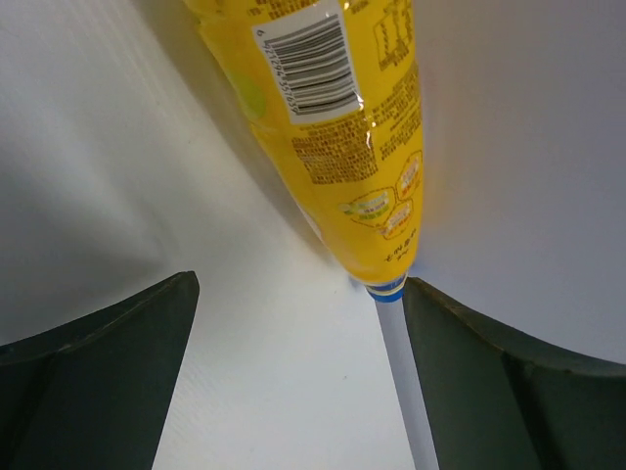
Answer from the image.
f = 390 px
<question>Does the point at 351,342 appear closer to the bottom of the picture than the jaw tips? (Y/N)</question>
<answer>Y</answer>
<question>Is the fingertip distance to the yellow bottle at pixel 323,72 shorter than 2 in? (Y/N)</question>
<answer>N</answer>
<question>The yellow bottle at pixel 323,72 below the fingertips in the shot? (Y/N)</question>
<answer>N</answer>
